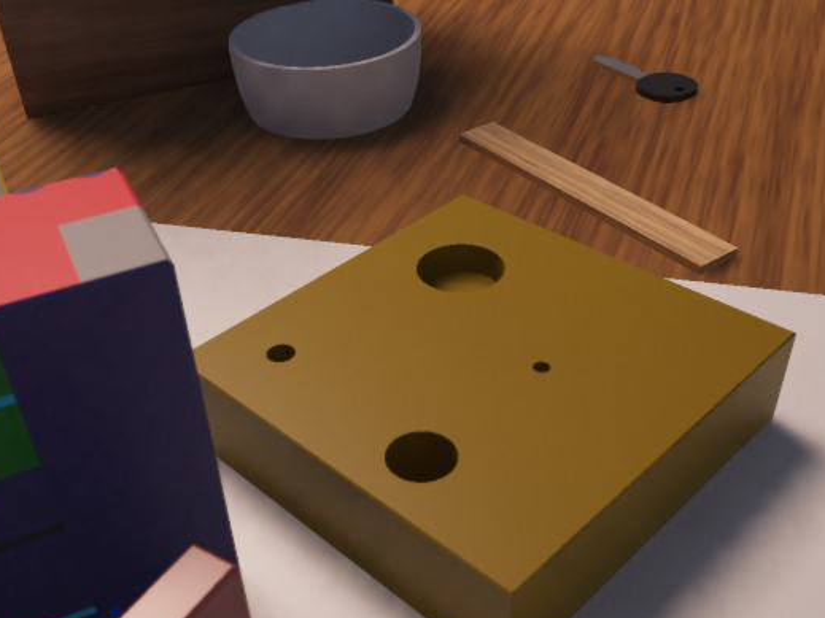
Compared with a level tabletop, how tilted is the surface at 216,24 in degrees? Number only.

90

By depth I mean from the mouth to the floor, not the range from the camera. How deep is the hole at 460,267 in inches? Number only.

0.4

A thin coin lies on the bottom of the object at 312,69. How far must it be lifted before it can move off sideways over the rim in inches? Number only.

1.2

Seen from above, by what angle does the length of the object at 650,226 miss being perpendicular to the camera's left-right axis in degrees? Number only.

35

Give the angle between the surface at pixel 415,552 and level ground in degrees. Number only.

90

